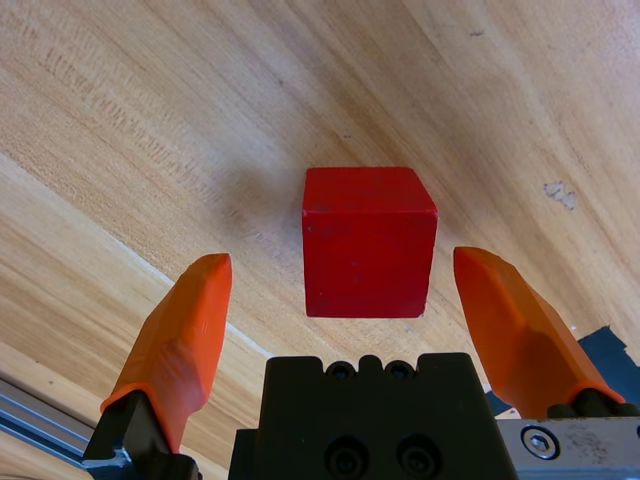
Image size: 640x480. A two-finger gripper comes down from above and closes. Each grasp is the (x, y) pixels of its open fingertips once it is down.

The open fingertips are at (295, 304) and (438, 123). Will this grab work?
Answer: Yes

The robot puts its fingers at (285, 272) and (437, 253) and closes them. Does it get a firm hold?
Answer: Yes

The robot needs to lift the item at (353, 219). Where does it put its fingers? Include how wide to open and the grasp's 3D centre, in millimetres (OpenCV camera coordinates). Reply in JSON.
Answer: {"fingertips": [[278, 226], [442, 226]], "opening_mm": 61, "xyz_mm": [15, -6, 148]}

